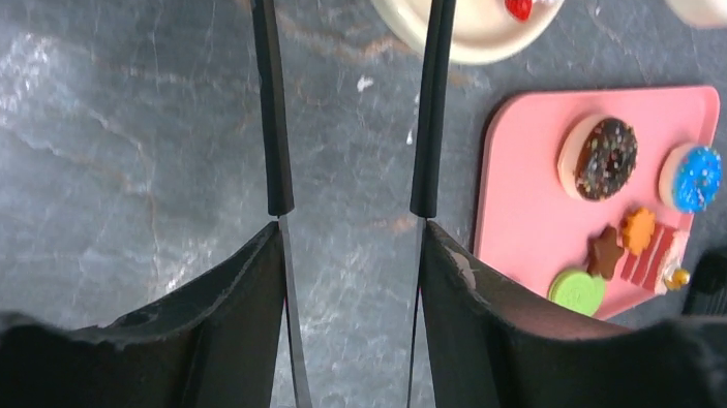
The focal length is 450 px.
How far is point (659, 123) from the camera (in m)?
0.406
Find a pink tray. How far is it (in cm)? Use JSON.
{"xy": [538, 224], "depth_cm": 35.7}
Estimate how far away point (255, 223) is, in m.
0.242
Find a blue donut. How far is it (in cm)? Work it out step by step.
Position in the image: (696, 182)
Edges: (682, 210), (713, 148)
Span in pixels = √((713 - 682)² + (210 - 148)²) = 69 px
Physical span ≈ 6.5 cm
Depth = focal length × physical span / span in pixels = 450 × 6.5 / 69 = 42.4 cm
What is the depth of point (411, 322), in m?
0.320
